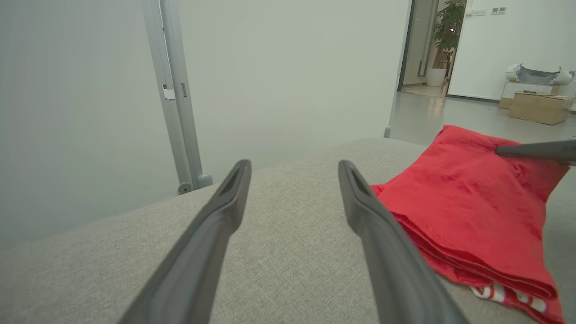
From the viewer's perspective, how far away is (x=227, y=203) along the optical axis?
0.079m

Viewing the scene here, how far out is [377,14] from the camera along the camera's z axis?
868mm

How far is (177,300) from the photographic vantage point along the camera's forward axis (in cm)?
5.2

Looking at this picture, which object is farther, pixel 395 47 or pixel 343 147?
pixel 395 47

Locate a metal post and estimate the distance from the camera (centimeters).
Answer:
[173, 94], 54.6 centimeters

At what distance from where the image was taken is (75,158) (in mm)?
464

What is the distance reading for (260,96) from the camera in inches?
27.30

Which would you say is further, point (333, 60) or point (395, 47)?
point (395, 47)

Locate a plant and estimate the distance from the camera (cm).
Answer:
[448, 31], 341.3 cm

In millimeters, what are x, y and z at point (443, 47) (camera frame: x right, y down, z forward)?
(2562, -1769, 3522)

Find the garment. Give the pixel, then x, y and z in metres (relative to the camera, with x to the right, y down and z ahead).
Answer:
[468,211], at (0.199, 0.063, 0.236)

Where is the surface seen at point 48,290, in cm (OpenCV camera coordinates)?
(-20.9, 11.9, 17.8)

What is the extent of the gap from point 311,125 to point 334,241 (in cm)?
65.7

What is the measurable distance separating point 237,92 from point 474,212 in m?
0.594

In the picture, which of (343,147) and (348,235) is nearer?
(348,235)

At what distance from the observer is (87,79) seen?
0.439 m

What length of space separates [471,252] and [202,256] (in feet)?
0.776

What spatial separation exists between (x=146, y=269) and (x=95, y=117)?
1.418ft

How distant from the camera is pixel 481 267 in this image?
18.2cm

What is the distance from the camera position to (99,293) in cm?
17.7
